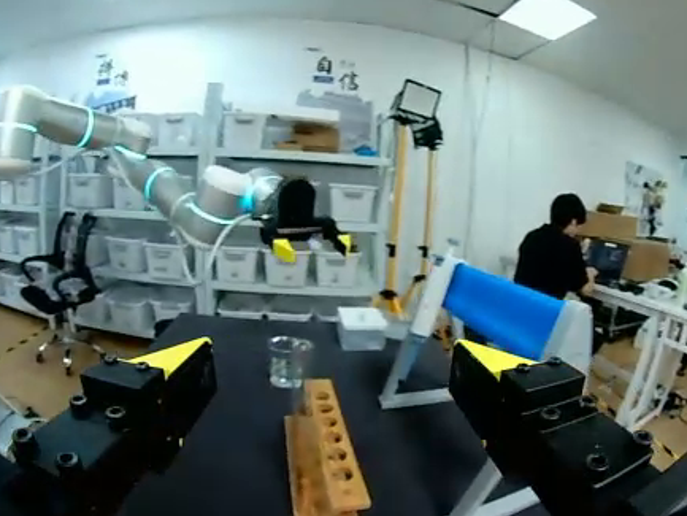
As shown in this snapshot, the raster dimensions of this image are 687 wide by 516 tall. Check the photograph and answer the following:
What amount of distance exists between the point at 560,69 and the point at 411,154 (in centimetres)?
201.8

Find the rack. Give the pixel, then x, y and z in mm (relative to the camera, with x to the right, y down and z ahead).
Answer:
[324, 467], at (-18, 213, 291)

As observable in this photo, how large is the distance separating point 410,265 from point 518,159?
144.4 centimetres

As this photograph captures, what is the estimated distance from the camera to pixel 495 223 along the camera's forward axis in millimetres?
2755

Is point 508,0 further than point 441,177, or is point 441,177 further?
point 441,177

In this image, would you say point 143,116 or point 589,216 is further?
point 589,216

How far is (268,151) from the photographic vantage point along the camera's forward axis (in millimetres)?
1925

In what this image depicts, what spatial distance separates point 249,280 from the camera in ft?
6.759

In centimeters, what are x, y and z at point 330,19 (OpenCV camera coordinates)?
(-9.5, -196.4, 227.3)

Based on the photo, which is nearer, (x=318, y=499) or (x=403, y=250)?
(x=318, y=499)

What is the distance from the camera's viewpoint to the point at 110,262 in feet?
6.519

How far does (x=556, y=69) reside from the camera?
98.88 inches

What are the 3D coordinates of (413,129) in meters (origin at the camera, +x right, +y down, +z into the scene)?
(0.508, -0.916, 2.250)

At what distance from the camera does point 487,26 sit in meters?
2.073

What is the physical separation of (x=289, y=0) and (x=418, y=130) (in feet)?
4.701

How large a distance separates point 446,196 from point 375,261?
0.811 meters

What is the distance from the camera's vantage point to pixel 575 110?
8.980 feet

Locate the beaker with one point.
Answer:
(286,361)

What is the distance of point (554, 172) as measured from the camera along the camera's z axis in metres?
2.789
